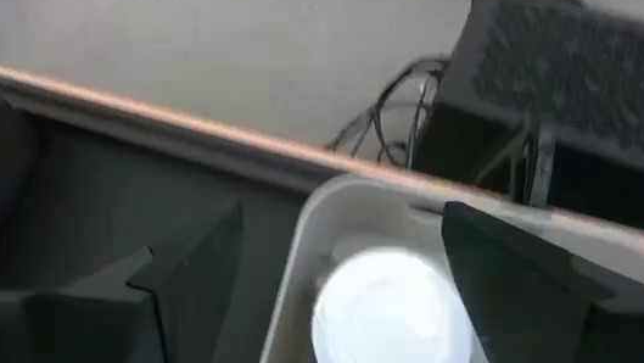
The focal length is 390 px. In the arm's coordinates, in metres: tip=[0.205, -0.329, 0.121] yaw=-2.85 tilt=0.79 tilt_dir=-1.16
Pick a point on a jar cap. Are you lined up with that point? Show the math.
Jar cap: pixel (387, 308)
Where the gripper would land, going straight down: (352, 247)
Error right in the image ~ 0.010 m
Error up in the image ~ -0.024 m
Image right, in the arm's axes = (cos(yaw), sin(yaw)) = (cos(-2.85), sin(-2.85)) = (-0.958, -0.287)
Image up, in the arm's axes = (-sin(yaw), cos(yaw)) = (0.287, -0.958)
Move = error right * image right + error up * image up = 0.010 * (-0.958, -0.287) + (-0.024) * (0.287, -0.958) = (-0.016, 0.020) m
Target = tip + move = (0.205, -0.329) + (-0.016, 0.020) = (0.189, -0.309) m
Distance to move = sqrt((-0.016)**2 + 0.020**2) = 0.026 m
Lined up (within 0.02 m)? 0.026 >= 0.02, so no
